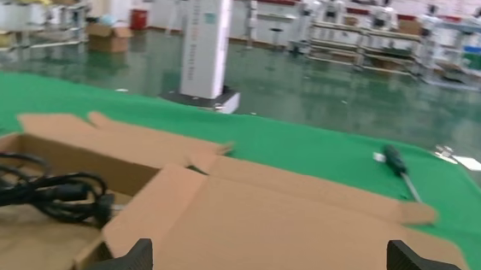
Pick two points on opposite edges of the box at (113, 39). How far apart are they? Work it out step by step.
Real size: about 60.6 cm
Edges: (89, 36), (128, 41)
Size in pixels = sqrt((128 - 89)^2 + (41 - 36)^2) = 39 px
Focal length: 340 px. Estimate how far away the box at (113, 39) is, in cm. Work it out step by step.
Distance from the camera = focal length * real size / size in pixels = 340 * 60.6 / 39 = 528.3 cm
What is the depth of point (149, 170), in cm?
43.7
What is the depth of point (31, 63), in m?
4.05
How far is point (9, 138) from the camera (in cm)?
45.5
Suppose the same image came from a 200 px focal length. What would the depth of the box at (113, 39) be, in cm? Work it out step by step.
Distance from the camera = focal length * real size / size in pixels = 200 * 60.6 / 39 = 310.8 cm
